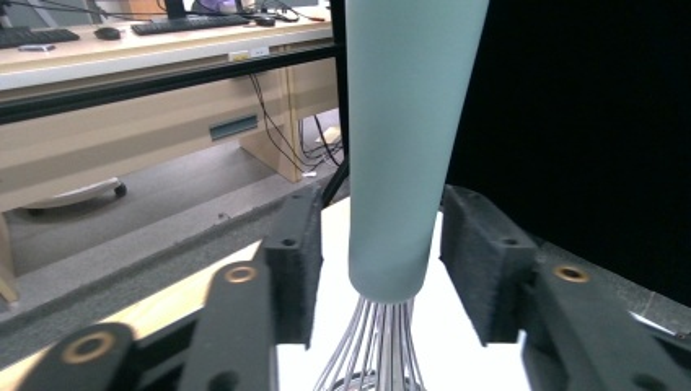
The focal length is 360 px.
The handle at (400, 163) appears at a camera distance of 8.0 centimeters.
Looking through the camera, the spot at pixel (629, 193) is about 75.8 centimeters away.
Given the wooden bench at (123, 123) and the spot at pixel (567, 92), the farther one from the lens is the wooden bench at (123, 123).
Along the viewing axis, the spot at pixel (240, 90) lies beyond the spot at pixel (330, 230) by 84.3 centimeters.
